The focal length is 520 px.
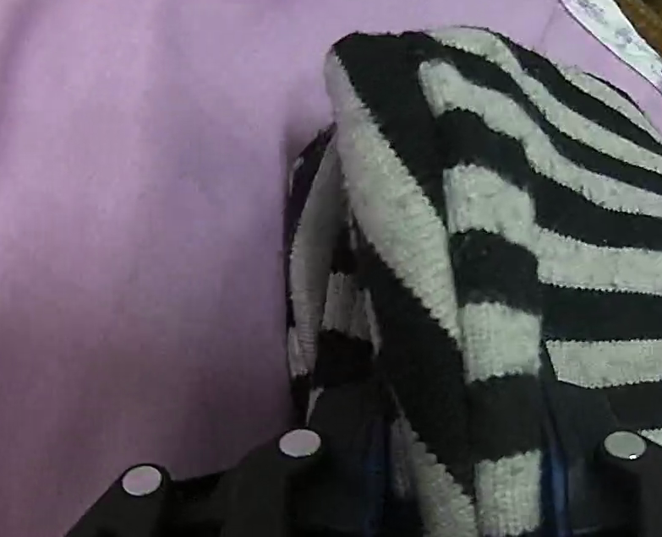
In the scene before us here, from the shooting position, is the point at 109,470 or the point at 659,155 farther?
the point at 659,155

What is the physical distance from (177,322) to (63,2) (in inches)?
3.69

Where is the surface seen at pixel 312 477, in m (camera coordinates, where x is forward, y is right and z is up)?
(0.080, -0.004, -0.034)

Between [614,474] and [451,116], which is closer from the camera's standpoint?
[614,474]

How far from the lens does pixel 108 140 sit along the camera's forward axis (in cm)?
11.6

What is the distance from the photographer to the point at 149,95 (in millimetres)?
125

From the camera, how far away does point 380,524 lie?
0.074 meters

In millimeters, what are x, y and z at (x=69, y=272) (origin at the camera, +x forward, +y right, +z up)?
(101, -56, -2)

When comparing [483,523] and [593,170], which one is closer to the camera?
[483,523]

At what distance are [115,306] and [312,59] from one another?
0.103 meters

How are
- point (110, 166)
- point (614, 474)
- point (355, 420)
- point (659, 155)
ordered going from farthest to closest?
point (659, 155)
point (110, 166)
point (355, 420)
point (614, 474)

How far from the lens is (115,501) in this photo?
75 mm

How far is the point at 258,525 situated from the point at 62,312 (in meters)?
0.059

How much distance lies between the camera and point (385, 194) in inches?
3.66

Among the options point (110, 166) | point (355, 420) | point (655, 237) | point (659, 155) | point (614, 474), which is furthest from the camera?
point (659, 155)

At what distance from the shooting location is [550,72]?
0.522 feet

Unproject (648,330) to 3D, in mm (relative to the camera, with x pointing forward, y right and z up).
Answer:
(125, 87, -19)

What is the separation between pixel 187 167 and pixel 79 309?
4.4cm

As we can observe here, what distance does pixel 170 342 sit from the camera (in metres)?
0.107

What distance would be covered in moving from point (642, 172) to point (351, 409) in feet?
0.455

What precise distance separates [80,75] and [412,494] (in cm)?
12.1

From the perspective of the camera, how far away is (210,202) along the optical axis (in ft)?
0.403

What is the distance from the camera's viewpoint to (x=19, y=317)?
9.2 centimetres
